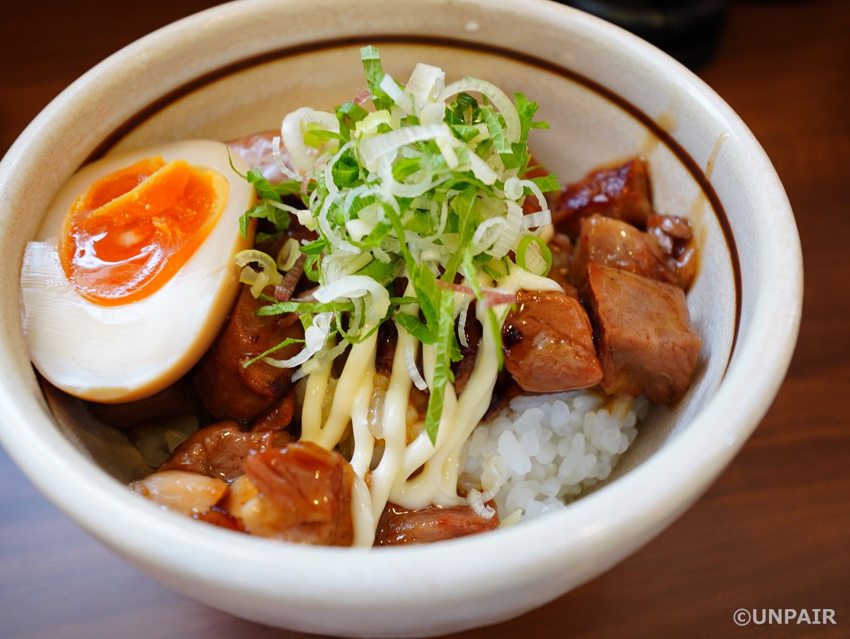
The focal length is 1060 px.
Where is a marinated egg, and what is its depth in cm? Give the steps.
Pixel: (135, 270)
Edges: (61, 387), (212, 143)
Apparent span = √((212 − 61)² + (387 − 143)²) = 287 px
Physical span ≈ 5.2 cm
Depth = focal length × physical span / apparent span = 1060 × 5.2 / 287 = 19.2 cm
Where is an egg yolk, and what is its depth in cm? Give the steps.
Pixel: (139, 228)
Edges: (69, 279), (217, 173)
Apparent span = √((217 − 69)² + (279 − 173)²) = 182 px
Physical span ≈ 3.4 cm
Depth = focal length × physical span / apparent span = 1060 × 3.4 / 182 = 19.8 cm
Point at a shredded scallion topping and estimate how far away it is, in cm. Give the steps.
Pixel: (406, 210)
Edges: (303, 370), (487, 84)
Apparent span = √((487 − 303)² + (370 − 84)²) = 340 px
Physical span ≈ 6.0 cm
Depth = focal length × physical span / apparent span = 1060 × 6.0 / 340 = 18.7 cm
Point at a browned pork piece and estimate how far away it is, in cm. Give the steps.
Pixel: (642, 334)
Edges: (606, 266), (673, 400)
Apparent span = √((673 − 606)² + (400 − 266)²) = 150 px
Physical span ≈ 2.7 cm
Depth = focal length × physical span / apparent span = 1060 × 2.7 / 150 = 19.1 cm
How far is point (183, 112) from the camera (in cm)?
22.1
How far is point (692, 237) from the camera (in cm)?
21.0
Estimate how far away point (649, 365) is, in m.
0.191
